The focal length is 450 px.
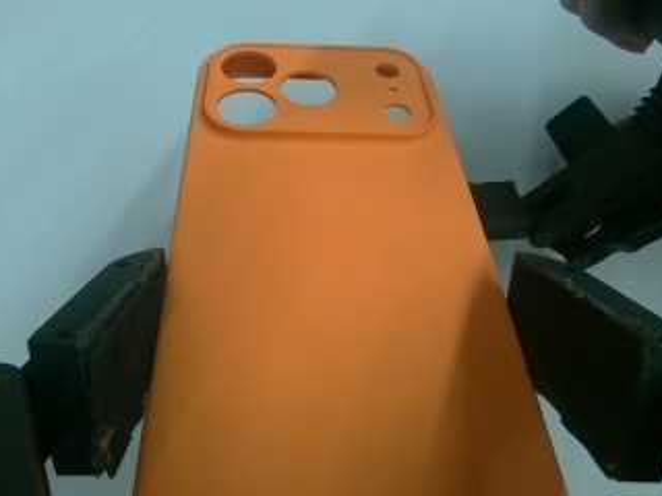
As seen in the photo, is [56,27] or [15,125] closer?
[15,125]

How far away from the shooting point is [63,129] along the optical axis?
0.215m

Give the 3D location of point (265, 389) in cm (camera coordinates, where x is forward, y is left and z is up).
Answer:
(7.9, 1.2, -2.5)

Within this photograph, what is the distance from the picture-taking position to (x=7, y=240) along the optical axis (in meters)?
0.183

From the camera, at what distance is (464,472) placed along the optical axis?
0.076m

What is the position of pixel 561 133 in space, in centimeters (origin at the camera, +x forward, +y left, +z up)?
(17.4, -8.6, 4.3)

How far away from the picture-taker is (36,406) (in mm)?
59

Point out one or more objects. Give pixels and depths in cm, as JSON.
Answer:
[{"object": "plain orange phone case", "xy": [336, 300], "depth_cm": 9.1}]

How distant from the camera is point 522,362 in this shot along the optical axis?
0.089 meters

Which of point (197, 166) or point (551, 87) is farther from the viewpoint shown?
point (551, 87)

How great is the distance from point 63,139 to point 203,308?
0.178 meters

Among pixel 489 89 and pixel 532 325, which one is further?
pixel 489 89

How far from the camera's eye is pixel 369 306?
0.298ft

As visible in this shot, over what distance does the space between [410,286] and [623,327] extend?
37 millimetres

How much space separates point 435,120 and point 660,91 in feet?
0.226

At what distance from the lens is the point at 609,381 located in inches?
2.91

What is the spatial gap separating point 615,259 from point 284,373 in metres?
0.220

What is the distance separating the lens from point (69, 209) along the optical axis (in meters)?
0.195
